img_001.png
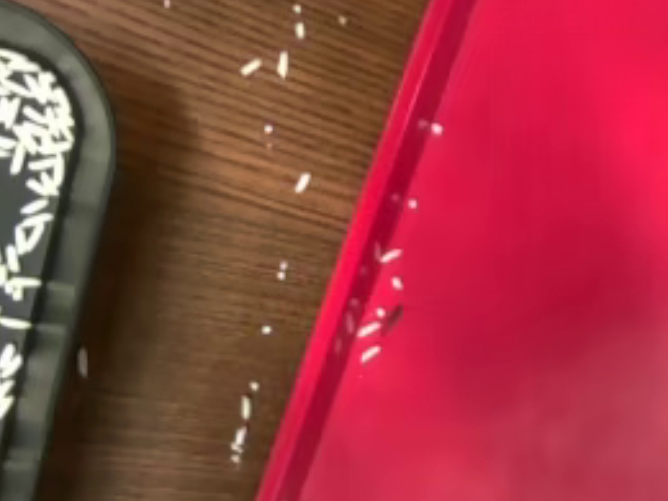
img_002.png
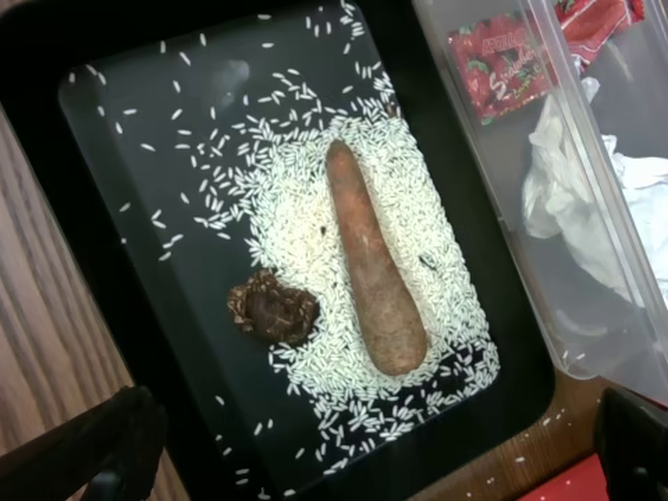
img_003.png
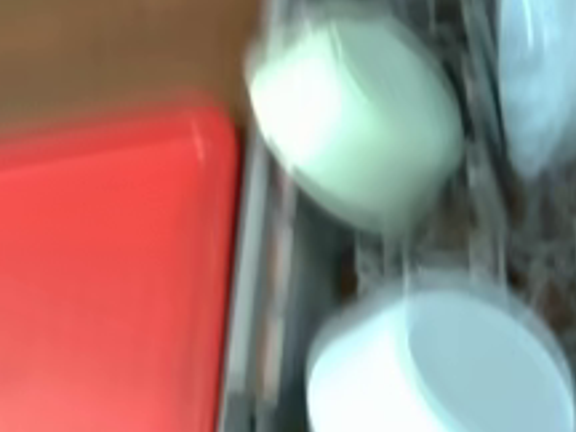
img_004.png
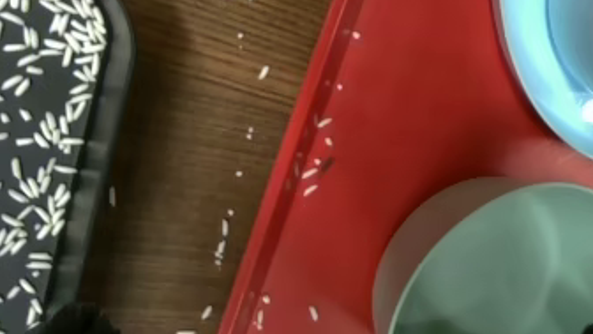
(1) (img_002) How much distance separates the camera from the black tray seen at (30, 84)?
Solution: Estimated at 23.5 centimeters.
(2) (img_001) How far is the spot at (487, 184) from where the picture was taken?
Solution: I'd say 22.4 centimeters.
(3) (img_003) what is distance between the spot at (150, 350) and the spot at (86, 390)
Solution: roughly 4.6 centimeters
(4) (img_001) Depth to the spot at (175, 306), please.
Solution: Roughly 21.7 centimeters from the viewpoint.
